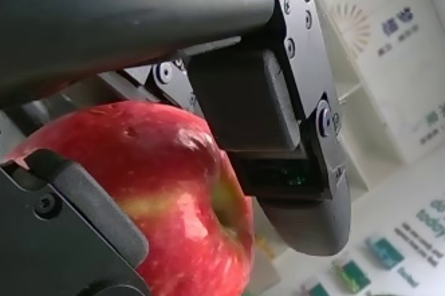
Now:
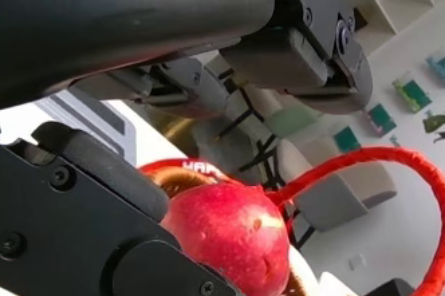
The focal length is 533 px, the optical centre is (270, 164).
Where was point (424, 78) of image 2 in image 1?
[363, 258]
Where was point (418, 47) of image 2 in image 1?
[356, 229]
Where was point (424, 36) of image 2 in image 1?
[361, 218]
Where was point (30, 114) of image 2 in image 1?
out of view
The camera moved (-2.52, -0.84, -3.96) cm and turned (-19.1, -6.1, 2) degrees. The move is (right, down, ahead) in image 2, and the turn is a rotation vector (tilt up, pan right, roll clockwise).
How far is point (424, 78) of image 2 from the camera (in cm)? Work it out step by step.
In image 1: (363, 258)
Lens distortion: small
With the camera's turn undone = (363, 258) rotated by (19.1, 6.1, -2) degrees = (423, 74)
Shift in y = 74 − 78 = -4 px, too small to triangulate
Depth by eye ≈ 361.4 cm
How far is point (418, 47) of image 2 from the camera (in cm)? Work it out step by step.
In image 1: (356, 229)
Lens distortion: small
With the camera's turn undone = (356, 229) rotated by (19.1, 6.1, -2) degrees = (417, 44)
Shift in y = 44 − 47 = -3 px, too small to triangulate
Depth by eye ≈ 380.9 cm
